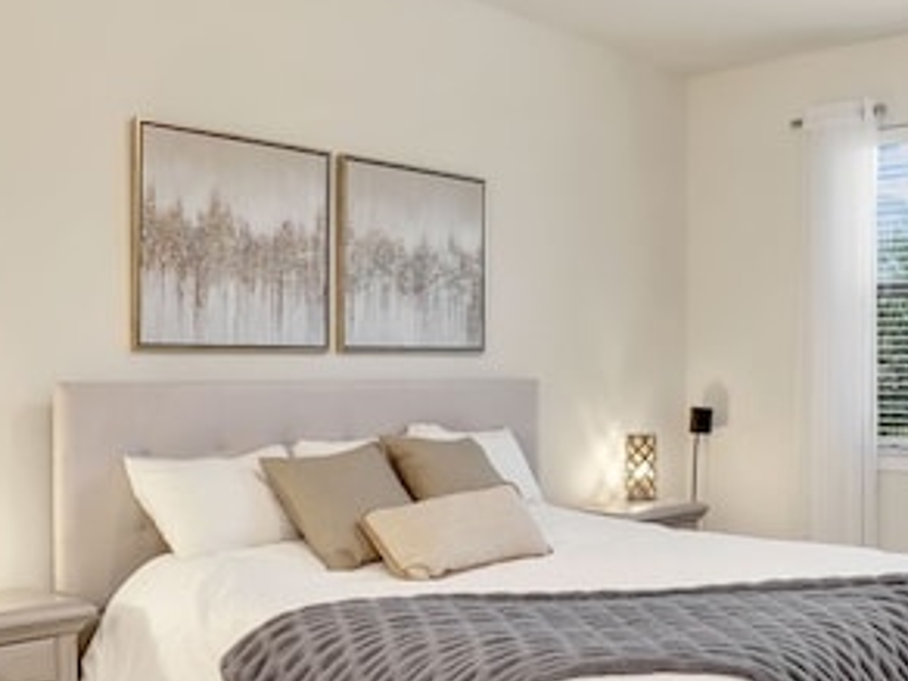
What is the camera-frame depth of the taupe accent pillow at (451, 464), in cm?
360.5
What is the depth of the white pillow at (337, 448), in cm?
359.4
